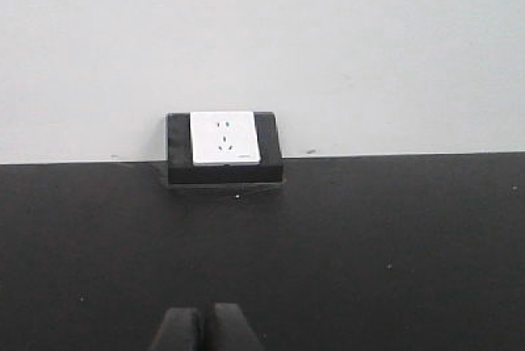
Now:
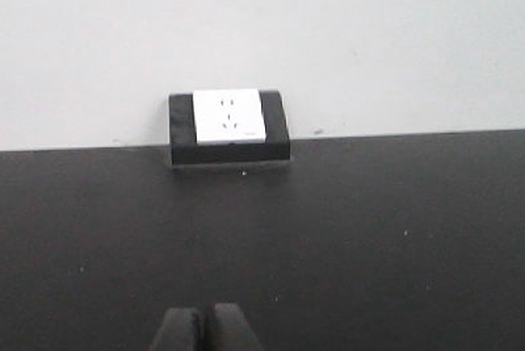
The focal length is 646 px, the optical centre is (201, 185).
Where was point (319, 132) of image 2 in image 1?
[312, 152]
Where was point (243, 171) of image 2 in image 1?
[237, 192]
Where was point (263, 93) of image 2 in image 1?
[257, 116]
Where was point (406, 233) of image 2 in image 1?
[390, 263]
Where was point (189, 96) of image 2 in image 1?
[186, 116]
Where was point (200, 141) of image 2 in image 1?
[196, 162]
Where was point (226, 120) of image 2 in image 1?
[222, 142]
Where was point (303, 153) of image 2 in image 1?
[296, 173]
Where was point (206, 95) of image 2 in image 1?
[203, 116]
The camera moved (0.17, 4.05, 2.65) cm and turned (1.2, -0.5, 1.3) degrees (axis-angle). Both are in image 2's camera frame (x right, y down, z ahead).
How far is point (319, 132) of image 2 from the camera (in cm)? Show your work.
In image 1: (312, 152)
Lens distortion: small
With the camera's turn undone = (312, 152) rotated by (-1.2, 0.5, -1.3) degrees = (317, 163)
Shift in y = 163 - 132 = 31 px
Pixels from centre = 163 - 185 = -22 px
Depth = (focal length * move down - pixels from centre * move ahead) / shift = (646 * 4.05 - (-22) * 2.65) / 31 = (2616.3 - (-58.3)) / 31 = 2674.6 / 31 = 86.3 cm
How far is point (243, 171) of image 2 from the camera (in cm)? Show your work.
In image 1: (237, 192)
Lens distortion: small
With the camera's turn undone = (237, 192) rotated by (-1.2, 0.5, -1.3) degrees = (243, 205)
Shift in y = 205 - 171 = 34 px
Pixels from centre = 205 - 185 = 20 px
Depth = (focal length * move down - pixels from centre * move ahead) / shift = (646 * 4.05 - 20 * 2.65) / 34 = (2616.3 - 53) / 34 = 2563.3 / 34 = 75.4 cm
